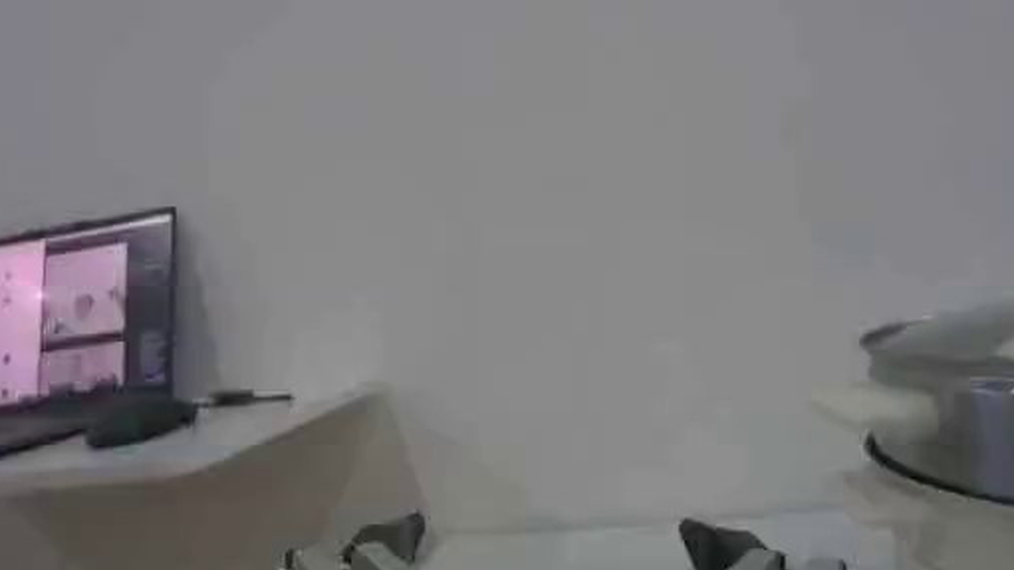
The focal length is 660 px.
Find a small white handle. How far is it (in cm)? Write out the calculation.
Location: (872, 408)
Endpoints: (812, 399), (937, 418)
Apparent span = sqrt((937 - 812)^2 + (418 - 399)^2) = 126 px
Real span ≈ 7.3 cm
Depth = focal length * real span / apparent span = 660 * 7.3 / 126 = 38.2 cm
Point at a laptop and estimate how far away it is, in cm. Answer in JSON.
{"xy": [56, 334], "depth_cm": 85.1}
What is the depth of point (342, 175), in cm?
80.5
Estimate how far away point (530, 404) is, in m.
0.790
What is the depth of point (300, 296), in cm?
83.3
